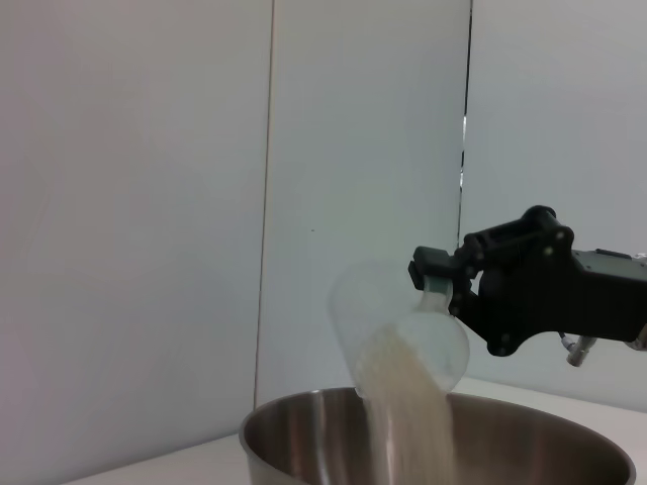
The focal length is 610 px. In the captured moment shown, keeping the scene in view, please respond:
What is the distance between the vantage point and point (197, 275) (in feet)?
1.990

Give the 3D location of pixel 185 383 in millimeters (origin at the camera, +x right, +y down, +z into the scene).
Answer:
(-128, 135, 604)

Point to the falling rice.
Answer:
[414, 424]

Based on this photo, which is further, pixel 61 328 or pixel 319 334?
pixel 319 334

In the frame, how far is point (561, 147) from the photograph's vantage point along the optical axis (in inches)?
36.08

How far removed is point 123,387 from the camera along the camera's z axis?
0.553m

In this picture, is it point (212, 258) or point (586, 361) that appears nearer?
point (212, 258)

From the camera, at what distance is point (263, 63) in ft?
2.163

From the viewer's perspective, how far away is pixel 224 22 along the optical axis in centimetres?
61.6

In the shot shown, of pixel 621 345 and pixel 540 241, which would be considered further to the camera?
pixel 621 345

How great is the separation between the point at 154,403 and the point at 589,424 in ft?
1.718

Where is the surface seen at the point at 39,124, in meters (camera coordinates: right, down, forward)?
(-0.215, -0.094, 0.483)

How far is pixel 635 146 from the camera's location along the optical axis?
84.9 centimetres

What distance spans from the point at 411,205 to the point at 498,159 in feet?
0.624

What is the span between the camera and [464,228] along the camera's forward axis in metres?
1.020

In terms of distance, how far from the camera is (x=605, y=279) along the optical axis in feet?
1.241

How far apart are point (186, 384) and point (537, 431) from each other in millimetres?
331

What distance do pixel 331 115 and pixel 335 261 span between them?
17.9 cm

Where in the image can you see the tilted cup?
[399,338]
